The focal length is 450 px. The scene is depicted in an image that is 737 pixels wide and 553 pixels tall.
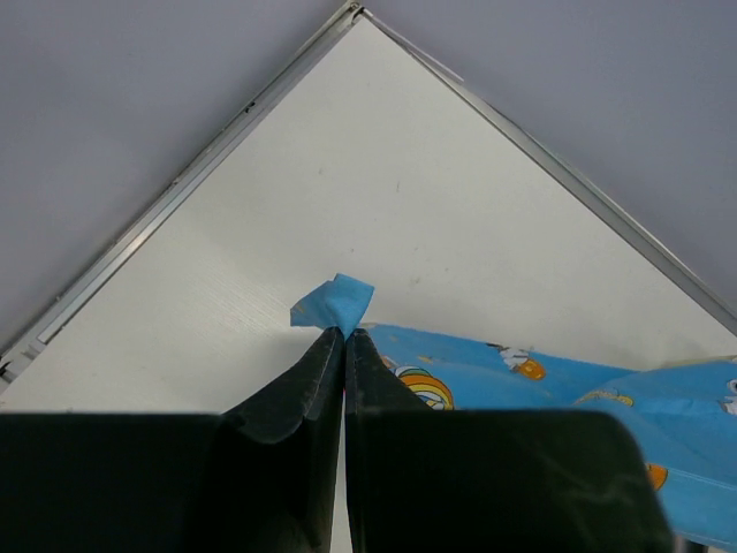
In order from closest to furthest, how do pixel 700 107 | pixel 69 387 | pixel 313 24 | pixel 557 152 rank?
1. pixel 69 387
2. pixel 700 107
3. pixel 313 24
4. pixel 557 152

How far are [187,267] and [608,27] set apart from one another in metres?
0.57

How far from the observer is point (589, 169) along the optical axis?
70.7 cm

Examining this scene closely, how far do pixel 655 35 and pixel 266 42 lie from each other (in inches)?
17.76

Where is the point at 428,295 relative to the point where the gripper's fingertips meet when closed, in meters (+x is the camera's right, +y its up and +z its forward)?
(0.091, 0.001, 0.447)

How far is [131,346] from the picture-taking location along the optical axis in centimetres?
48.3

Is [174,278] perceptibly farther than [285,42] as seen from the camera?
No

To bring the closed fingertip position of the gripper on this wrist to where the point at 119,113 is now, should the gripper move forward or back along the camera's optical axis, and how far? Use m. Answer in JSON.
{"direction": "forward", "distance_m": 0.226}

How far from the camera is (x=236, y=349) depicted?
0.51m

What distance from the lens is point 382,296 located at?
22.72 inches

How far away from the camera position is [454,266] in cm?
61.6

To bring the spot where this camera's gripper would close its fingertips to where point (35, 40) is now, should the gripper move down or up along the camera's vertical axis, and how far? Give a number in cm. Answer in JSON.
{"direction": "up", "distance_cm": 15.8}

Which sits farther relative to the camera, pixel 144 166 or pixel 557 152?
pixel 557 152

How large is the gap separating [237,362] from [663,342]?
64.0 cm

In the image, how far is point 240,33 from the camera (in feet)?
1.54

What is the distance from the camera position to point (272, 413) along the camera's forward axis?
0.08 m

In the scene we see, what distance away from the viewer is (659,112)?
57.2cm

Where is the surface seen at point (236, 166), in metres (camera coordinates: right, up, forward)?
(-0.159, 0.146, 0.561)

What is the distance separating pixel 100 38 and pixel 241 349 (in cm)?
32.4

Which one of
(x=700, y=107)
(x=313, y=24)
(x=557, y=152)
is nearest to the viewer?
(x=700, y=107)

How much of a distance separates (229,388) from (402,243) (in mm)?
282

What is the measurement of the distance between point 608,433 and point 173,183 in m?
0.58

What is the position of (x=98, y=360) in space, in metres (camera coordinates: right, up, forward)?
(-0.281, -0.081, 0.471)

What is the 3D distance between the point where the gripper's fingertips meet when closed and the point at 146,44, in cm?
32.9

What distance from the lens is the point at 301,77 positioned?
0.61 meters

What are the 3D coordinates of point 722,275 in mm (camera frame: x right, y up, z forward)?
(584, 13, 724)

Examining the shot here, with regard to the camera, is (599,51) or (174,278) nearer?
(174,278)
